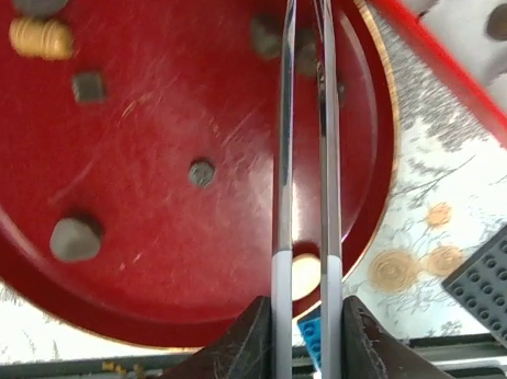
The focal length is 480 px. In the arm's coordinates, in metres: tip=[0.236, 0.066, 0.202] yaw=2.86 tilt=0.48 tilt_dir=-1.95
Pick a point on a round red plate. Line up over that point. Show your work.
Round red plate: pixel (35, 158)
Going straight down, the gripper lands at: (295, 163)
Offset right in the picture ≈ -0.176 m
Offset up in the picture ≈ 0.010 m
Picture right, in the arm's axes = (cos(yaw), sin(yaw)) = (cos(2.86), sin(2.86)) = (-0.961, 0.278)
Picture up, in the arm's axes = (-sin(yaw), cos(yaw)) = (-0.278, -0.961)
Move = offset right · picture right + offset up · picture up = -0.176 · (-0.961, 0.278) + 0.010 · (-0.278, -0.961) = (0.166, -0.059) m
New position = tip + move = (0.236, 0.066) + (0.166, -0.059) = (0.402, 0.007) m
Length of the move = √(0.166² + (-0.059)²) = 0.176 m
Already lined up (within 0.02 m)? 0.176 ≥ 0.02, so no
